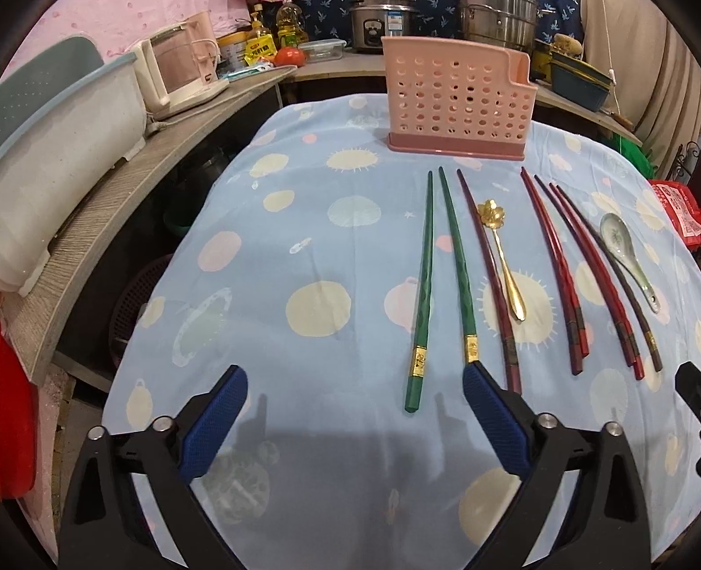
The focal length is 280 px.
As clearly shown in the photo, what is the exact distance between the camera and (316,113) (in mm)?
372

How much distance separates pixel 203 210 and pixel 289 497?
11.78 inches

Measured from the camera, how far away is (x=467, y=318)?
0.169 m

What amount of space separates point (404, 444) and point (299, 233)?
0.599ft

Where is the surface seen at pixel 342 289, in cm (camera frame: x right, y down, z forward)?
(-0.6, 0.3, 19.6)

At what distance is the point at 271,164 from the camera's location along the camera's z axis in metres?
0.316

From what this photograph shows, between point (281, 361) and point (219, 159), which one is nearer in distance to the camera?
point (281, 361)

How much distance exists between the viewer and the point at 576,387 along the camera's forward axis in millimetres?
130

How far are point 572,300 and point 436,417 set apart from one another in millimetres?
141

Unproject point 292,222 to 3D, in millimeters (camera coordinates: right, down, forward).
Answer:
(-53, -57, 243)

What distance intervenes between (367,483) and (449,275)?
0.150 meters

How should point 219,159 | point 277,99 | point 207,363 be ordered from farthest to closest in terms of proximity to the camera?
1. point 277,99
2. point 219,159
3. point 207,363

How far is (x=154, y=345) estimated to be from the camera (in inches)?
6.98

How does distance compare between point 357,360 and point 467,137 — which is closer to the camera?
point 357,360

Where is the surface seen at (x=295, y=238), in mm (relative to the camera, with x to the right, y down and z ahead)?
(-47, -40, 230)

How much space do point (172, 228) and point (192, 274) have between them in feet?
1.467

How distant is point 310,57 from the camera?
62.6 centimetres

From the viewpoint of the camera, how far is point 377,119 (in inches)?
14.47

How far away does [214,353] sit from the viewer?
171mm

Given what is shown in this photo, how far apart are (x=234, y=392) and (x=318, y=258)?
0.133 m

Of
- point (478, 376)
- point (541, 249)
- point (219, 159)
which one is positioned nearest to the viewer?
point (478, 376)

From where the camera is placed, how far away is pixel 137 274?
49.6 cm

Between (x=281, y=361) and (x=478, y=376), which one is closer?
(x=478, y=376)
